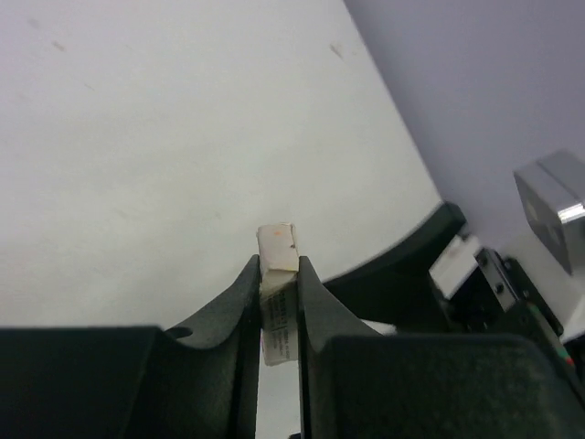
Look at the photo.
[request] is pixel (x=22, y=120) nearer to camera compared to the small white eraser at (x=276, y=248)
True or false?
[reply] false
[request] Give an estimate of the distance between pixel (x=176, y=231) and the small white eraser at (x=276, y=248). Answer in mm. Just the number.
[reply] 274
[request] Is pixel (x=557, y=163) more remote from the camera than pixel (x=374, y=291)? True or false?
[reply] false
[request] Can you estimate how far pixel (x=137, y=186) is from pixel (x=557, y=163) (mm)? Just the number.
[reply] 345
